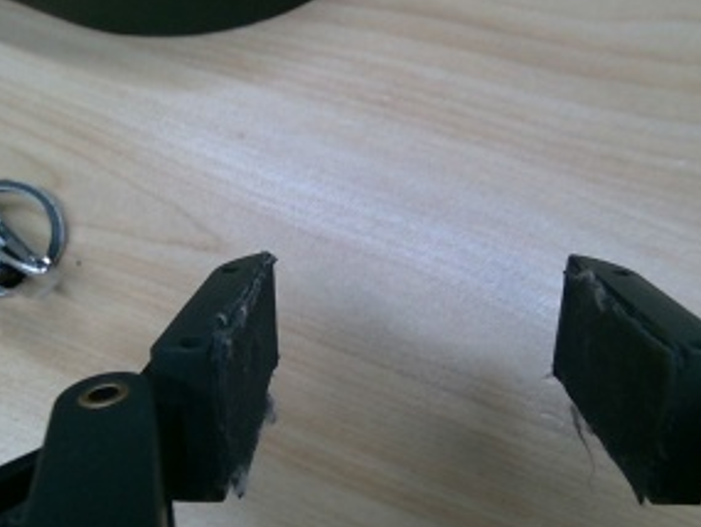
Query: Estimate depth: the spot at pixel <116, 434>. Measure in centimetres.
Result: About 6.0 centimetres.
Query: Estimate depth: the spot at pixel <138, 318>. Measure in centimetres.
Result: About 13.0 centimetres.
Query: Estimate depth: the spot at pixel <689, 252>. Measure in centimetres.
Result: About 13.1 centimetres.
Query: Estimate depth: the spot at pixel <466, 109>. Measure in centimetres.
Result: About 14.9 centimetres.
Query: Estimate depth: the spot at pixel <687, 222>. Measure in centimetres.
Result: About 13.4 centimetres.
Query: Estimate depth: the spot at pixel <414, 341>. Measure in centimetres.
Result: About 12.5 centimetres.
